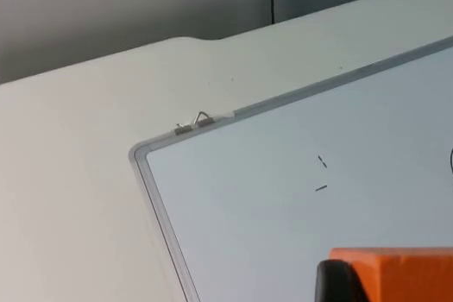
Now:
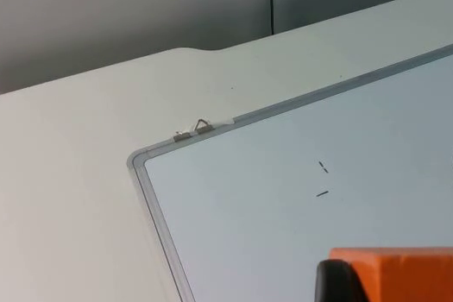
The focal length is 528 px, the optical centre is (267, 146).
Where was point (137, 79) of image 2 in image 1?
[137, 70]
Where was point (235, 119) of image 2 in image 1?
[235, 112]
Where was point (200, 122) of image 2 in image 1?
[201, 114]
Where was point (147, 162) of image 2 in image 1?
[148, 155]
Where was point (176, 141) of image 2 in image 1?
[177, 133]
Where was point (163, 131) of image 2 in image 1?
[164, 124]
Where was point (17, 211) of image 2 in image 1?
[21, 204]
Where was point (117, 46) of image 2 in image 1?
[117, 34]
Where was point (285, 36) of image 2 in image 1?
[284, 26]
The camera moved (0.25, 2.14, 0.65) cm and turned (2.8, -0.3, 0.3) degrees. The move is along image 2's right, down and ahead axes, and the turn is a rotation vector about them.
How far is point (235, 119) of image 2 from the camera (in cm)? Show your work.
Same point in image 1: (235, 112)
Lens distortion: small
Without the rotation = (235, 112) rotated by (-2.8, 0.3, -0.3) degrees = (238, 138)
Parallax in y = 138 - 119 = 19 px
Pixels from centre = 138 - 146 = -8 px
Depth = (focal length * move down - pixels from centre * move ahead) / parallax = (528 * 2.14 - (-8) * 0.65) / 19 = (1129.92 - (-5.2)) / 19 = 1135.12 / 19 = 59.7 cm
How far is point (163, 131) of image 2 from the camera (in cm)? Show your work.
Same point in image 1: (164, 124)
Lens distortion: small
Without the rotation = (164, 124) rotated by (-2.8, 0.3, -0.3) degrees = (167, 150)
Parallax in y = 150 - 131 = 19 px
Pixels from centre = 150 - 146 = 4 px
Depth = (focal length * move down - pixels from centre * move ahead) / parallax = (528 * 2.14 - 4 * 0.65) / 19 = (1129.92 - 2.6) / 19 = 1127.32 / 19 = 59.3 cm
